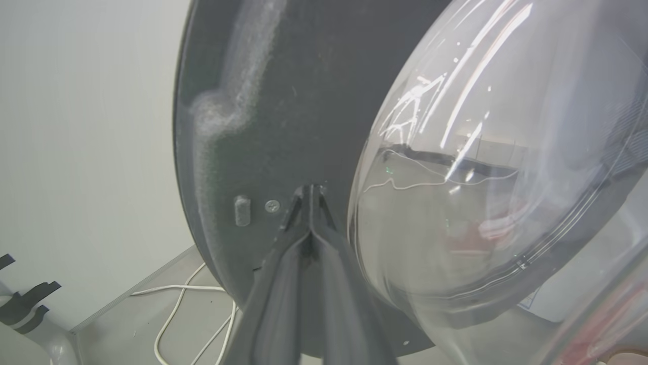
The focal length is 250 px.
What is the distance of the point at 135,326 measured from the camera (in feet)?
2.11

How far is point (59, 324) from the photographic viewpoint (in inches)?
20.29

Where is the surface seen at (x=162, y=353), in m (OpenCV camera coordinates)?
(-0.385, 0.427, 0.580)

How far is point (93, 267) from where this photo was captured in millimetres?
536

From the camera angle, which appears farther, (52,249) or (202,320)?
(202,320)

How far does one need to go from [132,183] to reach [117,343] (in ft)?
1.40

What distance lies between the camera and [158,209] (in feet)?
1.99

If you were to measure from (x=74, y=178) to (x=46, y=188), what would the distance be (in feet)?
0.14

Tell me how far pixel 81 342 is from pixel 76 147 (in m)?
0.53

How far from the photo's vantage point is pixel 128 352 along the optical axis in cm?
57.9

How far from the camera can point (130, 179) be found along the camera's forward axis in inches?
20.72

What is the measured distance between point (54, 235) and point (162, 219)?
205 mm

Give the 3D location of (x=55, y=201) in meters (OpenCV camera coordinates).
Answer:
(-0.494, 0.045, 0.438)

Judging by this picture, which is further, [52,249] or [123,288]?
[123,288]

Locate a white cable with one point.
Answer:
(172, 308)

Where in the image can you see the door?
[252,101]

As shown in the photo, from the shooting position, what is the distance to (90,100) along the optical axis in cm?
43.5

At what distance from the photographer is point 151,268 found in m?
0.66
